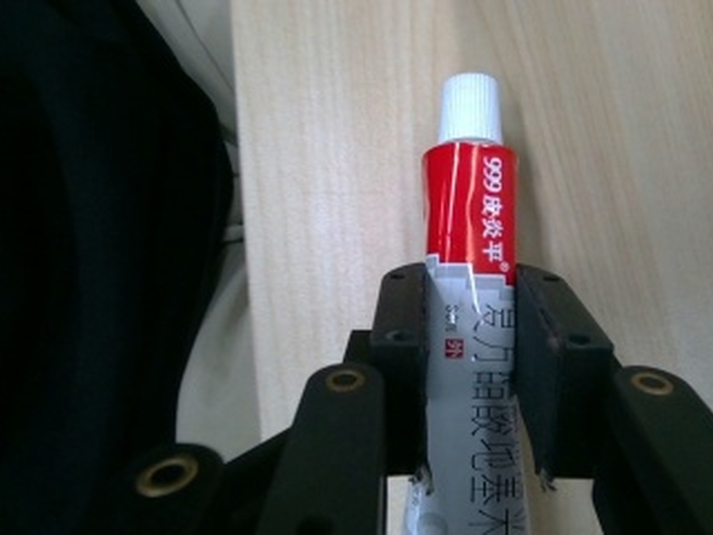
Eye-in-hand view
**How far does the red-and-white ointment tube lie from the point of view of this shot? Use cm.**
I'd say 8.0 centimeters.

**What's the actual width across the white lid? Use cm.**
I'd estimate 1.1 centimeters.

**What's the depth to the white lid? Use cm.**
9.1 centimeters.

